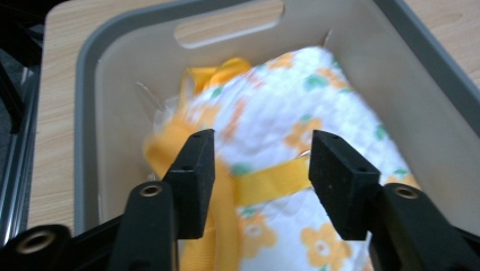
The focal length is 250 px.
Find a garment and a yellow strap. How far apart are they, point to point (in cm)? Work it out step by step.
Garment: at (289, 98), depth ≈ 16.2 cm
Yellow strap: at (277, 182), depth ≈ 15.4 cm
Offset in the image plane ≈ 5.4 cm
Depth offset = 16.2 - 15.4 = 0.8 cm
Straight-line distance = sqrt(offset in the image plane^2 + depth offset^2) = sqrt(5.4^2 + 0.8^2) = 5.5 cm
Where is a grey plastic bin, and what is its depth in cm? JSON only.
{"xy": [412, 84], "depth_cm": 14.6}
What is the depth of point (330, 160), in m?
0.09
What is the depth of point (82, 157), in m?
0.12
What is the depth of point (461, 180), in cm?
13.2
